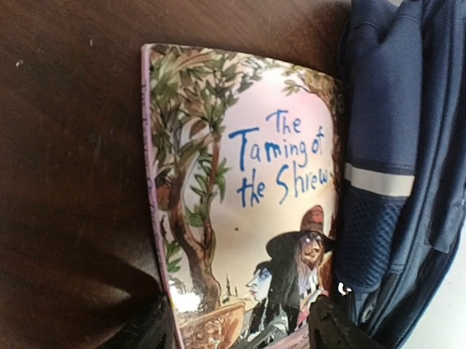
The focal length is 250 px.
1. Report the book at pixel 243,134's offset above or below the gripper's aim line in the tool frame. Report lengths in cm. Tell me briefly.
You'd move 6.4 centimetres up.
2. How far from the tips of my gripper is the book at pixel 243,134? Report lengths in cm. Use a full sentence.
The distance separating the book at pixel 243,134 from the fingertips is 7.3 centimetres.
